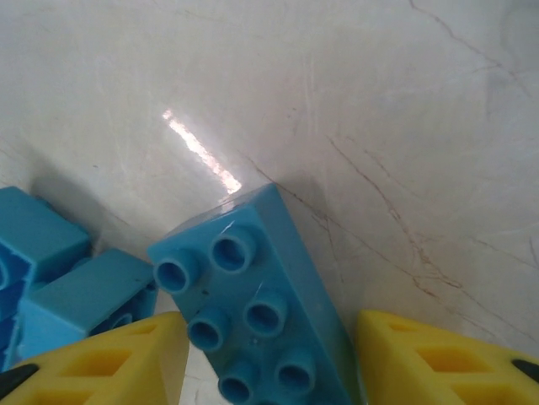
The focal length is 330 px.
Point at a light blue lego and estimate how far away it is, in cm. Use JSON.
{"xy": [237, 269], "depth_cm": 6.9}
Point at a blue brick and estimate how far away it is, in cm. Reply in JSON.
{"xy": [109, 291], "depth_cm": 9.0}
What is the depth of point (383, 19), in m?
0.070
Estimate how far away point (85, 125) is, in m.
0.098
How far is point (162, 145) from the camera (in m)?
0.093
